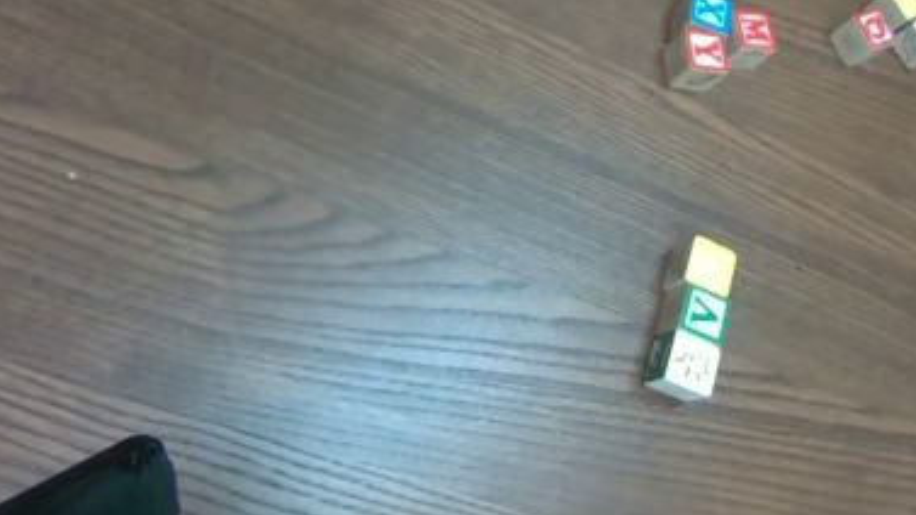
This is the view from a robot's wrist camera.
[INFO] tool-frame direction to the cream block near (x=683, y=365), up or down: down
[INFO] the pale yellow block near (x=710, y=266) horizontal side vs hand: right
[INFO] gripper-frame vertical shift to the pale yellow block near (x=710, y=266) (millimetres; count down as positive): 167
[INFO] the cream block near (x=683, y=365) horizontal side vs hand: right
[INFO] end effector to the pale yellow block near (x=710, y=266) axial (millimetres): 334
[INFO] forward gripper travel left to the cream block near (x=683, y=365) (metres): 0.29
